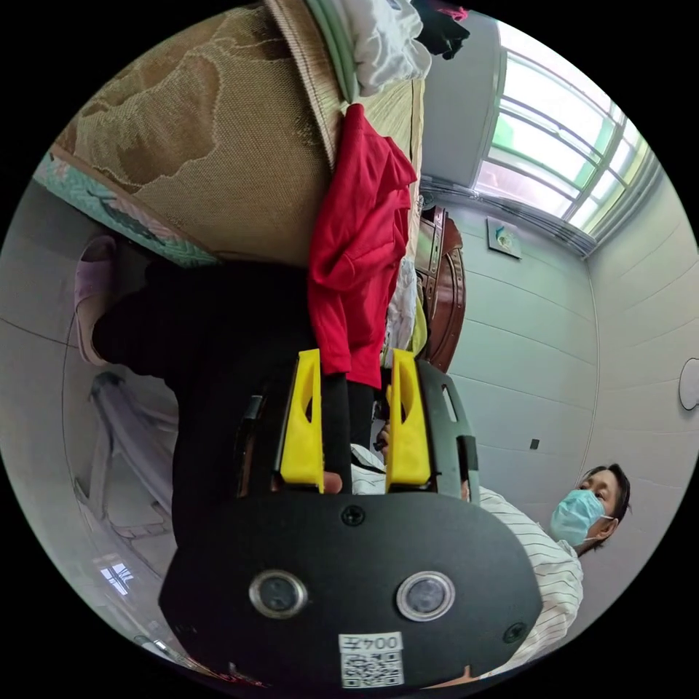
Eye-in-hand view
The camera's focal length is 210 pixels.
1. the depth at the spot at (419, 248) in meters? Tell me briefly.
1.72m from the camera.
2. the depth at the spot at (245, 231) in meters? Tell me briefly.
0.14m from the camera.
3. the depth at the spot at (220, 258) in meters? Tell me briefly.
0.18m from the camera.
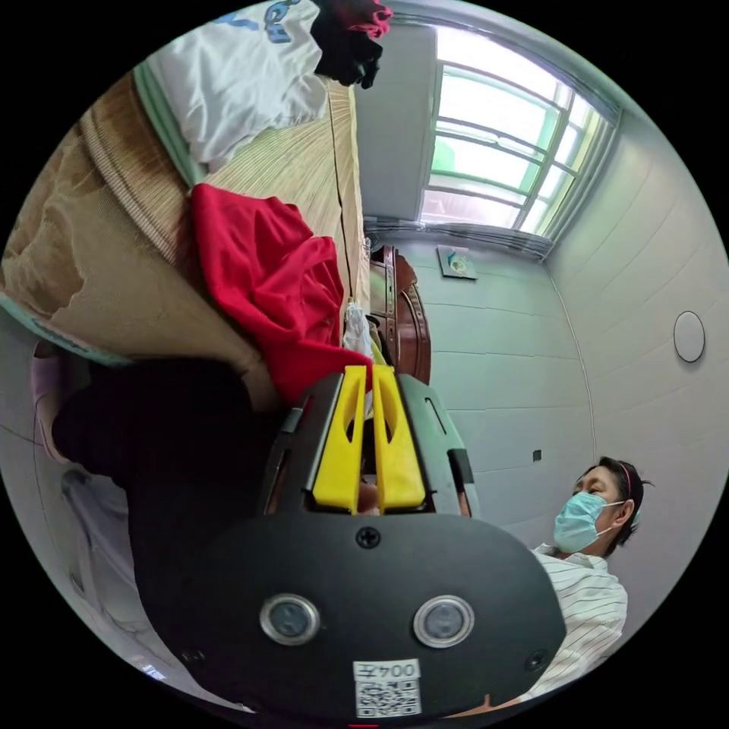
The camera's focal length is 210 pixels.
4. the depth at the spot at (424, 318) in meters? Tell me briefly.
2.05m from the camera.
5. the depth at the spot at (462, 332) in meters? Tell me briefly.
2.05m from the camera.
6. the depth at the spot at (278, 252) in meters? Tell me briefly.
0.23m from the camera.
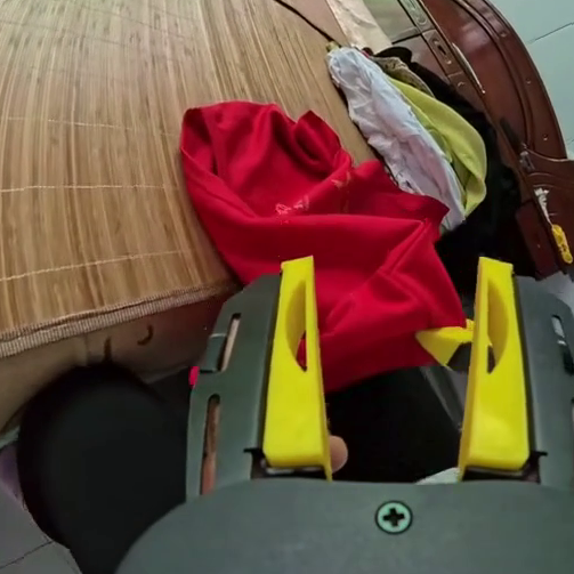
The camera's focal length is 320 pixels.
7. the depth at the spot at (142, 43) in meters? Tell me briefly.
0.32m from the camera.
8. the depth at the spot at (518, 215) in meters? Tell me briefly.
1.00m from the camera.
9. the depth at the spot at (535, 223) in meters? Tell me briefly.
0.98m from the camera.
